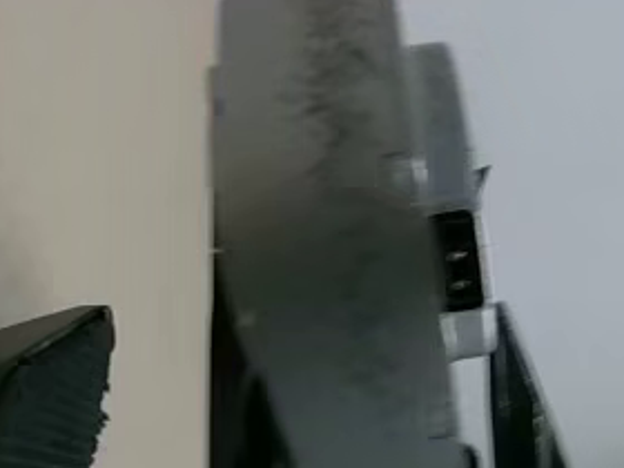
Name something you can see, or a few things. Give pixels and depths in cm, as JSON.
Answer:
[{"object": "housing", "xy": [315, 237], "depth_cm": 10.1}]

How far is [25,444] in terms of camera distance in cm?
7.6

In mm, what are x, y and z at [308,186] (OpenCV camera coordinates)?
(0, -5, 101)

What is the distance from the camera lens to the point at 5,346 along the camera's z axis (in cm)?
8.5

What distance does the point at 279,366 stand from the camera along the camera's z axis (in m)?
0.108

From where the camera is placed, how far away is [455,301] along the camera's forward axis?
104 mm

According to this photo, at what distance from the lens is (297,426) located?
0.114 m

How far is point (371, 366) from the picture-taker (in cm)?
10.8

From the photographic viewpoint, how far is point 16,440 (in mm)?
73

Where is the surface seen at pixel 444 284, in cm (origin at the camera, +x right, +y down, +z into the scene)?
(1.6, 0.6, 10.3)

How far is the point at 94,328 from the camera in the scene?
99 millimetres
